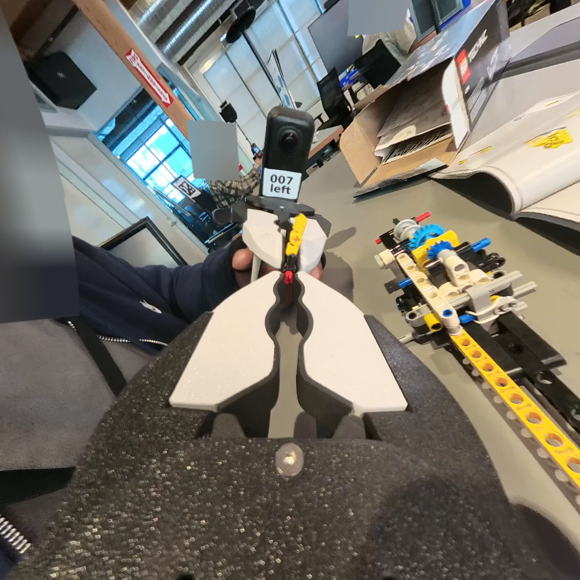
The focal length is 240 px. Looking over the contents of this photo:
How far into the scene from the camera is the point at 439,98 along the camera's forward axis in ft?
1.162

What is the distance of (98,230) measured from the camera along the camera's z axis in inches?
102.53

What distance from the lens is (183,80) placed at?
3.863 m

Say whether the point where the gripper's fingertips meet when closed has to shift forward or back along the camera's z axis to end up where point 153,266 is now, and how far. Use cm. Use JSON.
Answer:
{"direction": "forward", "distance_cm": 23.3}

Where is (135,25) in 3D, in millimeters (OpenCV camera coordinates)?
(-1789, -3062, 2818)

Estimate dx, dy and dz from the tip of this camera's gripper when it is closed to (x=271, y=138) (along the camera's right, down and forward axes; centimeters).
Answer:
(-1.7, -13.4, 8.4)

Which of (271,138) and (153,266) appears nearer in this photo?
(271,138)

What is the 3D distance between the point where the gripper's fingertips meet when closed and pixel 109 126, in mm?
4929

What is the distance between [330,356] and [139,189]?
442.9cm

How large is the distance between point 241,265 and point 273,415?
4.97 inches

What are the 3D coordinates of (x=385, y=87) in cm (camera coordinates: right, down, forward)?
(13.7, -29.0, 34.9)

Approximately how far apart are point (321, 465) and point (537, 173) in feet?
0.780

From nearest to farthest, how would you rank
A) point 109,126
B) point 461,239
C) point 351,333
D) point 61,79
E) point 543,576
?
point 543,576 → point 351,333 → point 461,239 → point 61,79 → point 109,126

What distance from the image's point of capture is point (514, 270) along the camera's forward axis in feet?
0.538

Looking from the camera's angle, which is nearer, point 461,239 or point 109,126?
point 461,239

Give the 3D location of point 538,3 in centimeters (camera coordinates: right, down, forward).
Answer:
(240.4, -277.5, 235.4)

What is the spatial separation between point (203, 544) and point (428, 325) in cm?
14.1

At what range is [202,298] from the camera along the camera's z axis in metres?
0.330

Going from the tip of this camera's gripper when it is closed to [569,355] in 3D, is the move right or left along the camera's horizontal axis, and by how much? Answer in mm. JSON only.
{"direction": "right", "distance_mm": 137}

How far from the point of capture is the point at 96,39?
9.570ft

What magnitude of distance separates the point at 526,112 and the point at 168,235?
3.834m

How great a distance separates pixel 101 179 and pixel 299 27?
4.703 metres

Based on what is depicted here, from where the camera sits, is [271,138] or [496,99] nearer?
[271,138]

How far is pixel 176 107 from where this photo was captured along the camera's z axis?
2.391 meters

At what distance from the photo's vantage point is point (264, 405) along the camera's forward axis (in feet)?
0.239

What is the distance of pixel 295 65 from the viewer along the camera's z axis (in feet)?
16.049

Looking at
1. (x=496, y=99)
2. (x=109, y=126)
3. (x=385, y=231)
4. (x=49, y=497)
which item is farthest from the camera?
(x=109, y=126)
